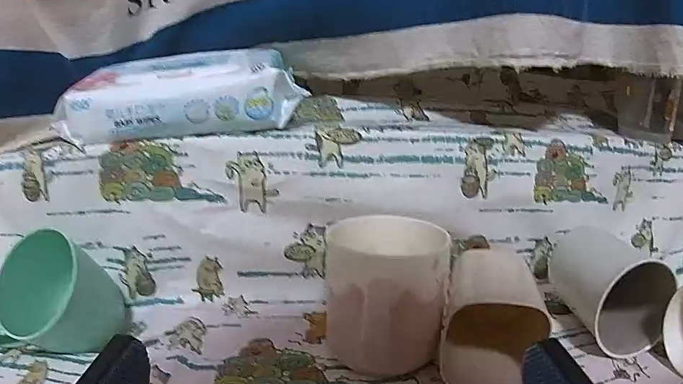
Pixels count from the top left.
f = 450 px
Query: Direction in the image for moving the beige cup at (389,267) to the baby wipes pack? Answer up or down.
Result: up
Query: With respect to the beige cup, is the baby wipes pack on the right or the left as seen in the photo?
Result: left
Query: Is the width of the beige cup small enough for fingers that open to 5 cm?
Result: no
